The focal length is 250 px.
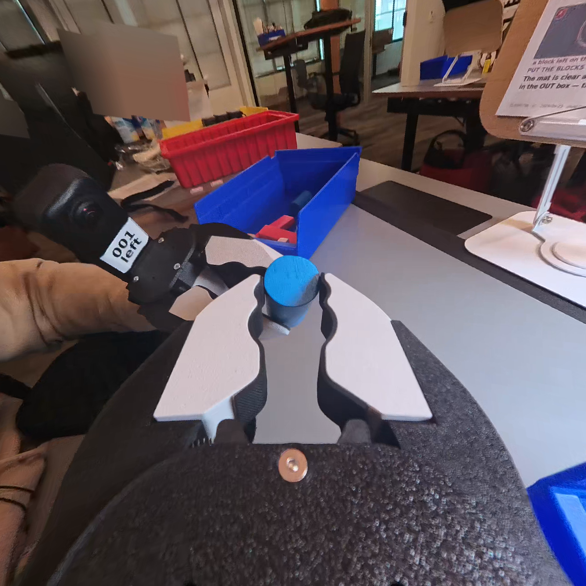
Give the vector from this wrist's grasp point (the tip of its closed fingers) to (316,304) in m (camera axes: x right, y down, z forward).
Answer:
(0.034, 0.024, 0.205)

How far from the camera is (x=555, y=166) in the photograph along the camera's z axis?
29.3 centimetres

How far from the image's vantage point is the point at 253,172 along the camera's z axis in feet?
1.749

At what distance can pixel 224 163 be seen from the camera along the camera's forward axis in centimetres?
74.2

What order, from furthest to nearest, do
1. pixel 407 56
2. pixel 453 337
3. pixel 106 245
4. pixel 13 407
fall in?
pixel 407 56 > pixel 13 407 > pixel 453 337 > pixel 106 245

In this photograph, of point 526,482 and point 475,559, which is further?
point 526,482

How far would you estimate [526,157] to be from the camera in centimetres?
187.7

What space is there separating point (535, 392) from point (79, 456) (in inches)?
12.63

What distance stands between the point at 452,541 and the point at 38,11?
7.135 metres

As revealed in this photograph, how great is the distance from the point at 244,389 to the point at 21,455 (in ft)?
1.050

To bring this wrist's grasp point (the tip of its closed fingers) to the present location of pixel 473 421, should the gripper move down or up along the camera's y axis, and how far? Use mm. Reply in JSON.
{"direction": "down", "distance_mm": 40}

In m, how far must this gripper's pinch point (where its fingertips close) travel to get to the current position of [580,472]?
0.183

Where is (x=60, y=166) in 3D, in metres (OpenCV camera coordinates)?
(-0.139, -0.075, 0.147)

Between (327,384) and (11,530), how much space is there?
0.318 m

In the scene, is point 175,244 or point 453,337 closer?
point 175,244

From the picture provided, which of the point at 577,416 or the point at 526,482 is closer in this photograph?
the point at 526,482

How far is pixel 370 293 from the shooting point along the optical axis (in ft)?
1.133

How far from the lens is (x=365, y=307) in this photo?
10.1cm

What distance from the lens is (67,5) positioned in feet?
13.123

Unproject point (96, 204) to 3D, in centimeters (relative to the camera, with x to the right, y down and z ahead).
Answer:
(-13.0, -5.8, 16.2)

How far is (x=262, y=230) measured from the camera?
462 mm

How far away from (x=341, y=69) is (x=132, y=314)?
153.13 inches

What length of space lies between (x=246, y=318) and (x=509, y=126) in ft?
1.294

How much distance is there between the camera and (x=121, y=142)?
1.329 meters

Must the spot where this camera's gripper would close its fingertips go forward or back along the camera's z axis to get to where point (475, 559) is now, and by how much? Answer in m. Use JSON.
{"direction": "back", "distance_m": 0.106}

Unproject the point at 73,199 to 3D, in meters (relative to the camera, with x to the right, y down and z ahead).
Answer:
(-0.132, -0.056, 0.148)

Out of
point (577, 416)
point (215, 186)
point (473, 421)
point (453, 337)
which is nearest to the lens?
point (473, 421)
